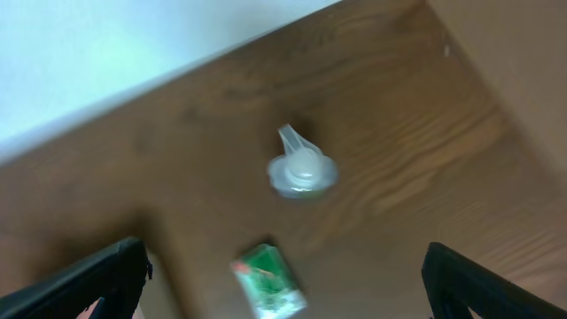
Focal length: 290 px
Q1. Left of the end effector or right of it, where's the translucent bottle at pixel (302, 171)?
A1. With respect to the fingers, the translucent bottle at pixel (302, 171) is located on the right.

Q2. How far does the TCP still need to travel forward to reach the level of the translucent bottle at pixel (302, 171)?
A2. In the pointing direction, the distance still to close between the jaws and the translucent bottle at pixel (302, 171) is 17.5 cm.

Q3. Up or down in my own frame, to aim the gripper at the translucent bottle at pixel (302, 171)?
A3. To aim directly at the translucent bottle at pixel (302, 171), the end effector must shift, in its own frame, down.

